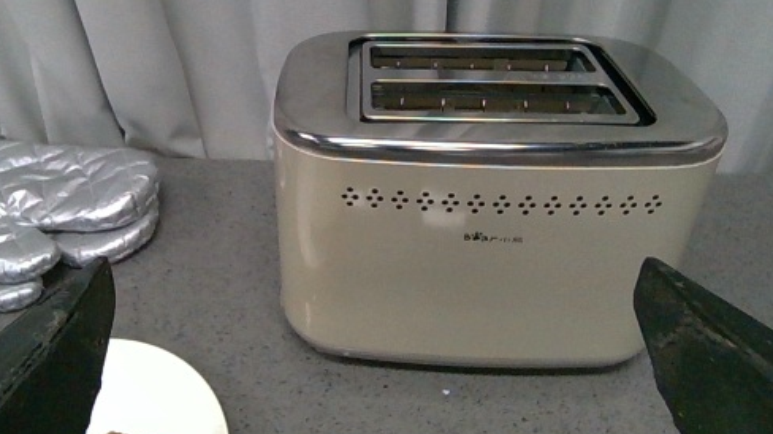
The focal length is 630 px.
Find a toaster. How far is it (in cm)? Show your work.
Position in the image: (501, 300)
Endpoints: (276, 196), (700, 206)
Size in the image = √((700 − 276)² + (206 − 196)²) = 424 px
Physical size ≈ 22.9 cm
Depth = focal length × physical size / size in the image = 630 × 22.9 / 424 = 34.0 cm
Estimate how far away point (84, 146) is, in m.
0.573
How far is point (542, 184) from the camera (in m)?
0.321
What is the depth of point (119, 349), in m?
0.410
